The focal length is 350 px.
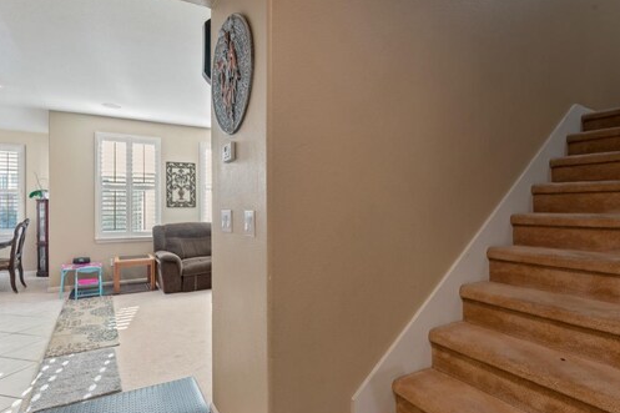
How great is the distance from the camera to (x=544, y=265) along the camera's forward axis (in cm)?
175

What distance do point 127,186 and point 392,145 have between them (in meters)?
5.51

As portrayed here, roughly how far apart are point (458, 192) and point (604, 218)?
705 millimetres

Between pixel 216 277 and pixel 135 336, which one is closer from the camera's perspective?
pixel 216 277

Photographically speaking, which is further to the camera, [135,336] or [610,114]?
[135,336]

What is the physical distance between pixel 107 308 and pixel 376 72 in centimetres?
438

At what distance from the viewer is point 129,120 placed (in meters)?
5.92

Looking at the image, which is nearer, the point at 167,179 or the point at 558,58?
the point at 558,58

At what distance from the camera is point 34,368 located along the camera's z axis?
2.65 metres

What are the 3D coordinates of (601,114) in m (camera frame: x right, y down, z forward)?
(2.18, -0.68, 2.60)

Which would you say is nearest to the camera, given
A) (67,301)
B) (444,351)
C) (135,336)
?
(444,351)

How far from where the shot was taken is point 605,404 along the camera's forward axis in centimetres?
108

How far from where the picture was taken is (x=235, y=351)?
166cm

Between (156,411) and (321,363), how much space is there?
131cm

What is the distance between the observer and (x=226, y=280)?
1825 millimetres

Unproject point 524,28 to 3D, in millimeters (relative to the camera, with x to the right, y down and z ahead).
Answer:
(1393, -1154, 2283)

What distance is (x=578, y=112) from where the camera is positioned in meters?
2.62

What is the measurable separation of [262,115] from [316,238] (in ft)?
1.77

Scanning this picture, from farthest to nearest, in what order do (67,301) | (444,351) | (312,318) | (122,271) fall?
1. (122,271)
2. (67,301)
3. (444,351)
4. (312,318)

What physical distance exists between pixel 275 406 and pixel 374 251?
2.49 feet

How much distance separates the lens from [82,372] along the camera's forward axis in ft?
8.45

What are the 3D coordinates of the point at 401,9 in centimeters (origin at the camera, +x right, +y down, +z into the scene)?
(43, -94, 168)

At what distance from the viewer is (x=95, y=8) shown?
2.68 metres
